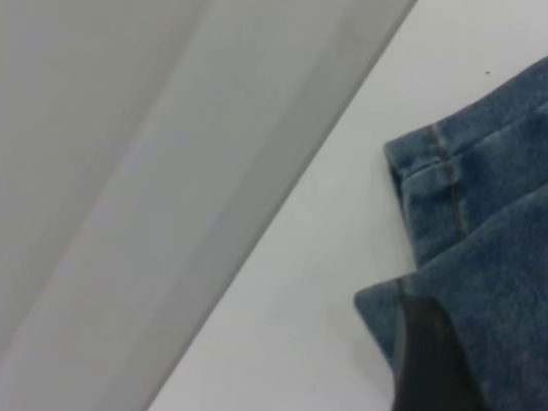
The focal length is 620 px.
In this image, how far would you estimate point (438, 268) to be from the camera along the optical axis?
0.730 feet

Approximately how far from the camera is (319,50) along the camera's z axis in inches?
11.32

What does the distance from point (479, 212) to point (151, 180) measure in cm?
15.5

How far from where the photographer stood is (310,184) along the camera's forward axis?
0.263 m

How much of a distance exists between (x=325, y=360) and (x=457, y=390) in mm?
151

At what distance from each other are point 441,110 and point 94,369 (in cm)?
20.2

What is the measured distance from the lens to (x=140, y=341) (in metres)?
0.299

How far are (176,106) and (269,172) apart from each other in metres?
0.058

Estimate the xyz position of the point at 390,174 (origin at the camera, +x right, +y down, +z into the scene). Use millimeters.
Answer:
(46, -12, 248)

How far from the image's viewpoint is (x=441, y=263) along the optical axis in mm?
222

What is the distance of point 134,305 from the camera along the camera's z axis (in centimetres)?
30.5

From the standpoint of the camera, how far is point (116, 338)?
0.306 m

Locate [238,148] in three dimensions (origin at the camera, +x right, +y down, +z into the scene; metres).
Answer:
(-0.017, -0.027, 0.297)

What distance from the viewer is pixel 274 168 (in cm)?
28.1
